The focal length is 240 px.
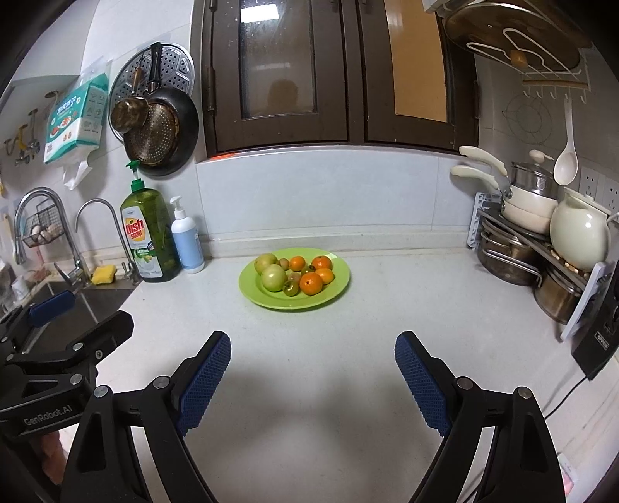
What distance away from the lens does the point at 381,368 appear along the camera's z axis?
293 mm

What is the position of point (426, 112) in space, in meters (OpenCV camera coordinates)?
(0.306, -0.412, 0.493)

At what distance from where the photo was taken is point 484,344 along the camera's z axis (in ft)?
0.981

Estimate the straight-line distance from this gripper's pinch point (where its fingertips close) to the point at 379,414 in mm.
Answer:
190

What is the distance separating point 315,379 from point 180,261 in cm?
45.4

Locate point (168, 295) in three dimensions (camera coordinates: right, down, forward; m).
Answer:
(-0.318, 0.064, 0.456)

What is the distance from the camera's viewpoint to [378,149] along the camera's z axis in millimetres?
493

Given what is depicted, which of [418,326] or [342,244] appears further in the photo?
[342,244]

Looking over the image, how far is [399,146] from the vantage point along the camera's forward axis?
21.09 inches

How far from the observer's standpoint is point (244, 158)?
1.602ft

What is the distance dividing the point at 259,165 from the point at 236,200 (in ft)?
0.336

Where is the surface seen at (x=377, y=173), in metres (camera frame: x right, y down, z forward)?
(0.149, -0.214, 0.515)

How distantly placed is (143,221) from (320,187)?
16.19 inches

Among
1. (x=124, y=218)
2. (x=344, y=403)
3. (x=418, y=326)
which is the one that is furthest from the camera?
(x=124, y=218)

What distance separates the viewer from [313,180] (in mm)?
522

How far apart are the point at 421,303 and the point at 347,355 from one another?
0.182m

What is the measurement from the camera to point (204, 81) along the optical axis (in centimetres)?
42.0

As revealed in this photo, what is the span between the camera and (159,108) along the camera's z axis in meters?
0.362

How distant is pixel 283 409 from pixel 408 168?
1.796 ft

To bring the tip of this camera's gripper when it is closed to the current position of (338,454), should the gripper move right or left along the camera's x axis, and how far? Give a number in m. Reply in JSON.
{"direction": "right", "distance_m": 0.026}

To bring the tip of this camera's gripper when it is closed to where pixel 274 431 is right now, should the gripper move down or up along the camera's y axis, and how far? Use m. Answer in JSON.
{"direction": "down", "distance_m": 0.151}

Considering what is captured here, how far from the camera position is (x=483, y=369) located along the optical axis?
0.852 ft

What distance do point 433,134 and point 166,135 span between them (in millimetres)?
666

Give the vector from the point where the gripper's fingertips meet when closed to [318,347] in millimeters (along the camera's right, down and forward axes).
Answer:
(7, 82, 206)

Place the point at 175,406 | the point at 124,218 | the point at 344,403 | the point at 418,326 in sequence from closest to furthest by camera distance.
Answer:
the point at 175,406
the point at 344,403
the point at 418,326
the point at 124,218

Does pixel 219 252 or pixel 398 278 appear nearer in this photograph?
pixel 398 278

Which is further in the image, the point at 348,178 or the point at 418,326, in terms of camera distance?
the point at 348,178
